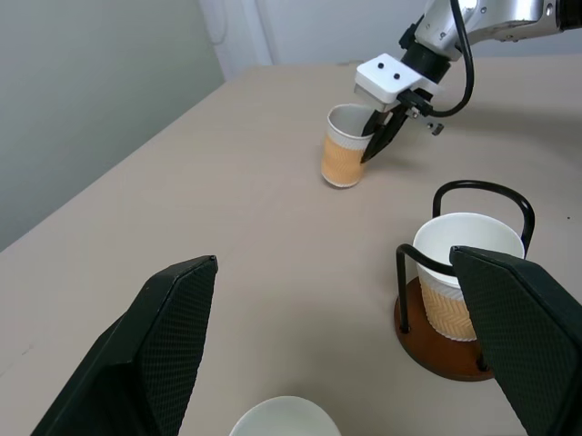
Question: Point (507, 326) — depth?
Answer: About 77 mm

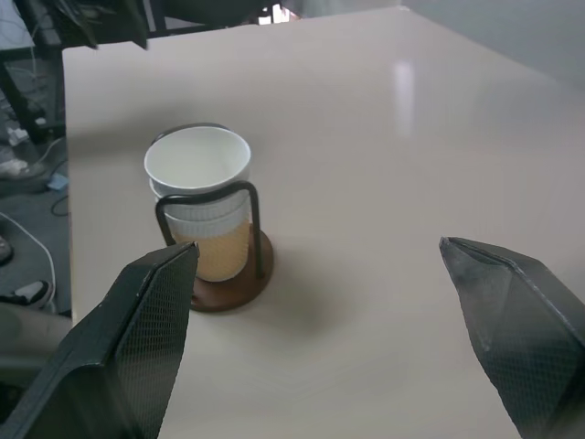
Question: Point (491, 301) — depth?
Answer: About 78 mm

